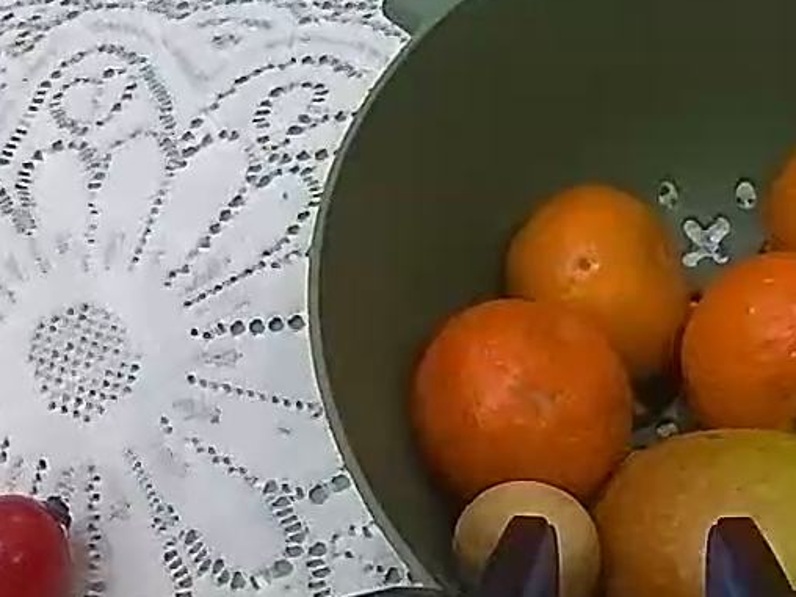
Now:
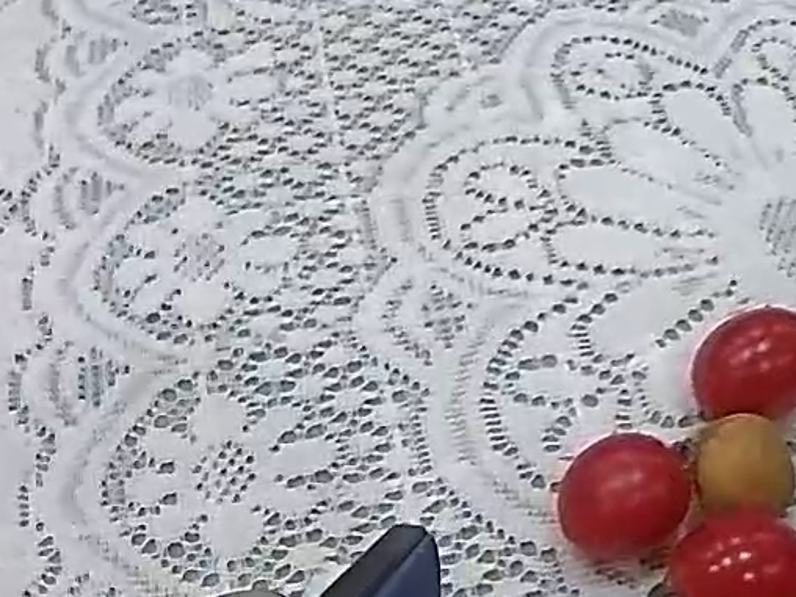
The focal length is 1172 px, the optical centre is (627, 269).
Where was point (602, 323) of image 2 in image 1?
out of view
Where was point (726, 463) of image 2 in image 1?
out of view
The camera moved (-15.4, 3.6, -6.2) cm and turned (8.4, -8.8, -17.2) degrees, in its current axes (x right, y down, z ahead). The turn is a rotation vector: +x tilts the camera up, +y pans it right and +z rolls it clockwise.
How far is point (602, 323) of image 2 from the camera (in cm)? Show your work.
Match in image 1: out of view, so can't triangulate
Depth ~ 32.0 cm
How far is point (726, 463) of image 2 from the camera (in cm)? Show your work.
Match in image 1: out of view, so can't triangulate
Depth ~ 26.7 cm
